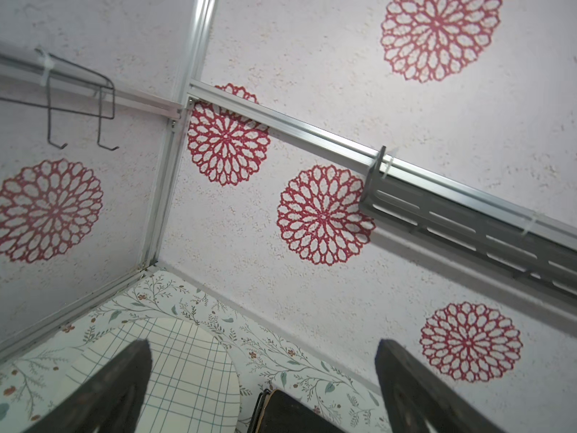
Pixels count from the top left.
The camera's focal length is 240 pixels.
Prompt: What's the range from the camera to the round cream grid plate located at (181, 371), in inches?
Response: 15.3

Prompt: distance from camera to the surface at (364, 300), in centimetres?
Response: 56.3

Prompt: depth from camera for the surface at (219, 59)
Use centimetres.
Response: 51.0

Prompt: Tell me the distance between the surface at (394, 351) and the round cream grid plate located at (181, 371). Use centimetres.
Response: 41.6

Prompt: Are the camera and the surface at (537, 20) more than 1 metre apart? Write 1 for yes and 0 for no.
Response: 0

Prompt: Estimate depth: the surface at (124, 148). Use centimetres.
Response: 44.2

